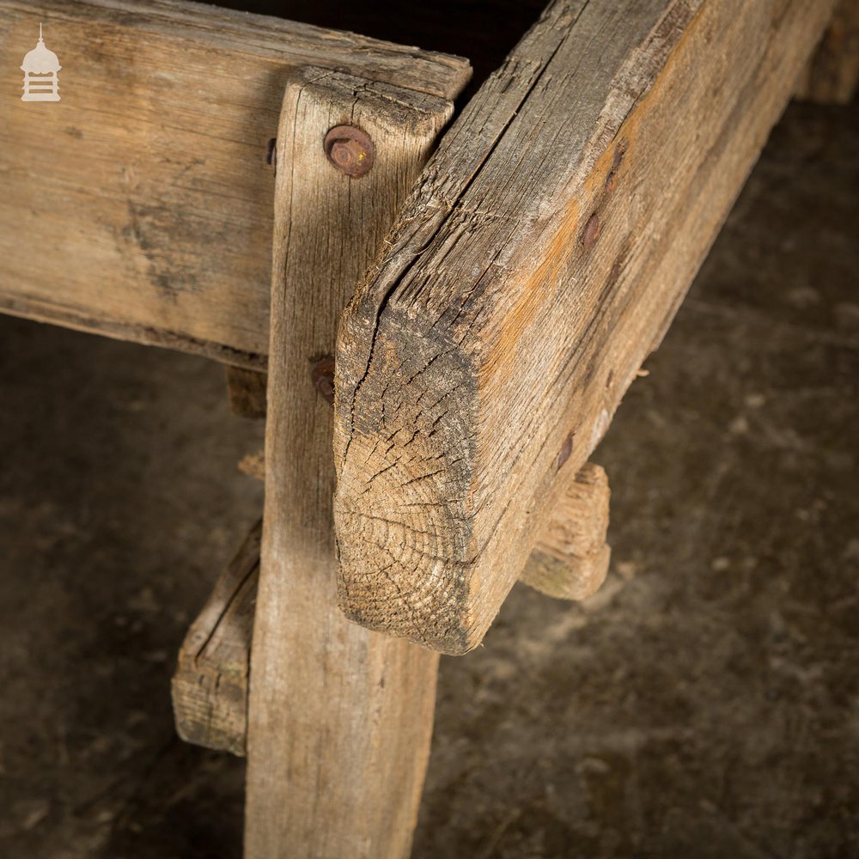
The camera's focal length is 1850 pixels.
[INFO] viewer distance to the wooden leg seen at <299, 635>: 81.8 centimetres
